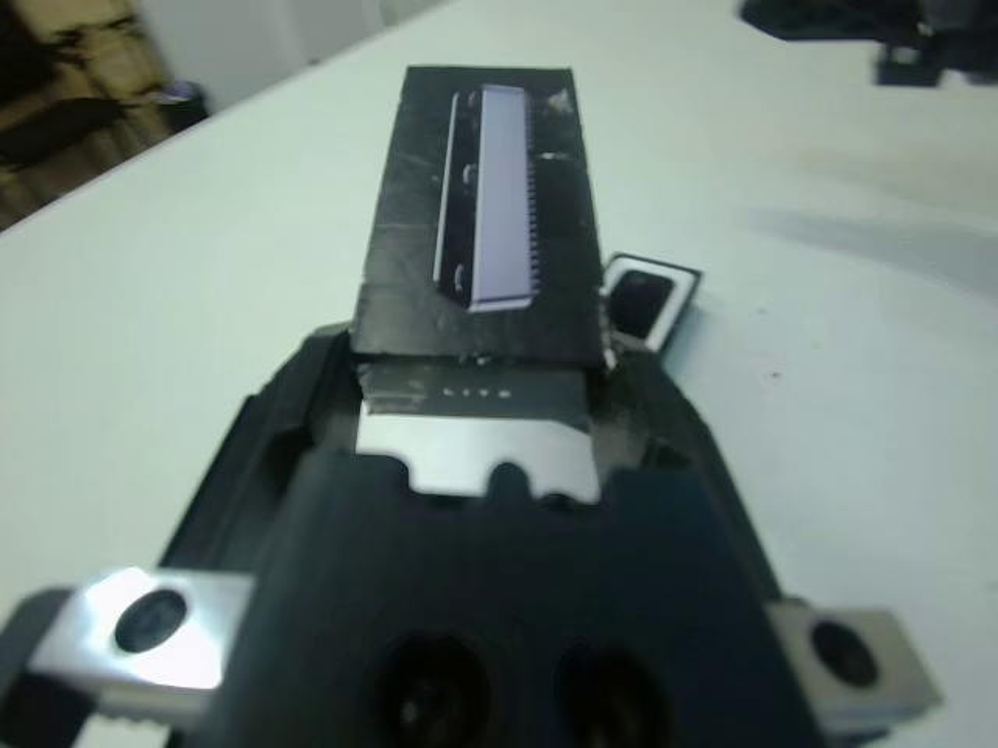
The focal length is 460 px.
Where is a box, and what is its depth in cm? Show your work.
Location: (484, 273)
Edge pixels: (371, 238), (596, 241)
Apparent size = √((596 - 371)² + (241 - 238)²) = 225 px
Real size ≈ 5.4 cm
Distance = focal length · real size / apparent size = 460 · 5.4 / 225 = 11.0 cm
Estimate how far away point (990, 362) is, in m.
0.204
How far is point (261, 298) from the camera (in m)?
0.326
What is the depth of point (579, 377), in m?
0.096
